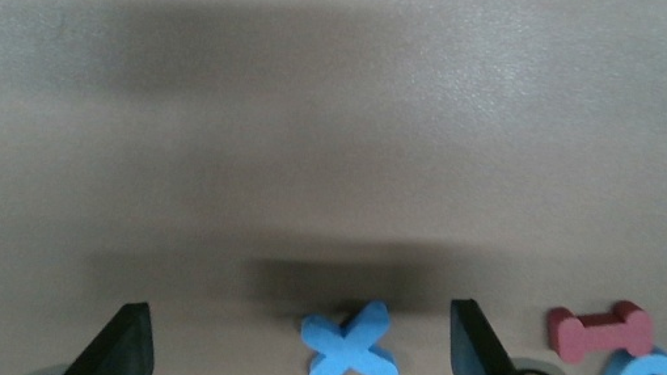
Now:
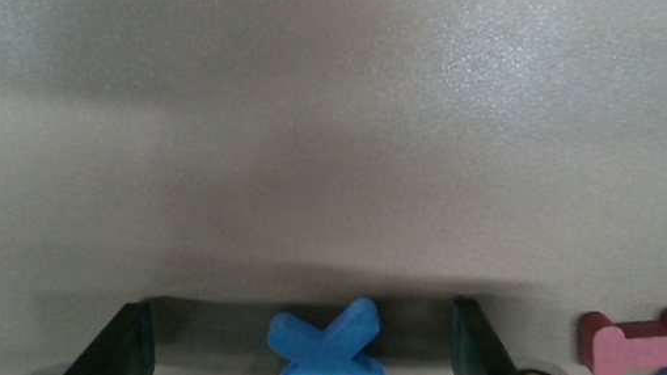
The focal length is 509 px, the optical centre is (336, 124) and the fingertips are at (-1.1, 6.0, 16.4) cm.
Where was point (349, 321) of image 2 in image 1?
[366, 320]
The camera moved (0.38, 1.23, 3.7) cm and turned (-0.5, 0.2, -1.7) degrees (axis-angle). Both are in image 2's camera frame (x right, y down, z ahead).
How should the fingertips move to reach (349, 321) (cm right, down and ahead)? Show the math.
Match in image 1: (366, 320)
Lens distortion: small
Corrected for the turn = (366, 320) rotated by (0.5, -0.2, 1.7) degrees = (358, 316)
Parallax in x = 358 - 349 = 9 px, too small to triangulate
Estimated depth ~ 13.6 cm
Right of the camera = (x - centre x) * depth / focal length = (349 - 336) * 13.6 / 509 = 0.3 cm
Down from the camera = (y - centre y) * depth / focal length = (321 - 124) * 13.6 / 509 = 5.3 cm
From the fingertips = (right, down, depth) - fingertips = (0.3, 5.3, 13.6) - (-1.1, 6.0, 16.4) = (1.4, -0.7, -2.8) cm
Would the fingertips close on that exact spot? maybe
